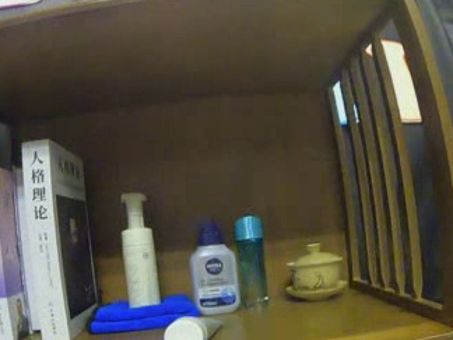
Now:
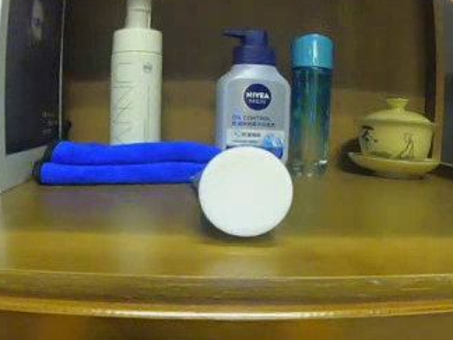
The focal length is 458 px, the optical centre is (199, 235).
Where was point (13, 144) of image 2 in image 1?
[73, 312]
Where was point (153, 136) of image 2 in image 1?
[154, 298]
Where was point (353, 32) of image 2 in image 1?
[283, 196]
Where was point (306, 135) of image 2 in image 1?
[251, 283]
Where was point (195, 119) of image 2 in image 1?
[181, 278]
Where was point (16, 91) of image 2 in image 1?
[69, 281]
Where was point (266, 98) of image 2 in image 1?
[219, 266]
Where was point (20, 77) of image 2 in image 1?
[71, 270]
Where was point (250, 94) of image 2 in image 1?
[210, 265]
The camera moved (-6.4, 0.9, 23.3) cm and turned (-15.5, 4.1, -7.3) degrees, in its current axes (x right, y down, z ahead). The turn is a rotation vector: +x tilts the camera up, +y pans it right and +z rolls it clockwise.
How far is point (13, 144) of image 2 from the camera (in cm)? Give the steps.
Match in image 1: (73, 312)
Lens distortion: too large to triangulate
Depth by eye ~ 28.9 cm
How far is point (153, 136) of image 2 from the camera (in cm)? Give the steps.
Match in image 1: (154, 298)
Lens distortion: too large to triangulate
Depth by eye ~ 36.3 cm
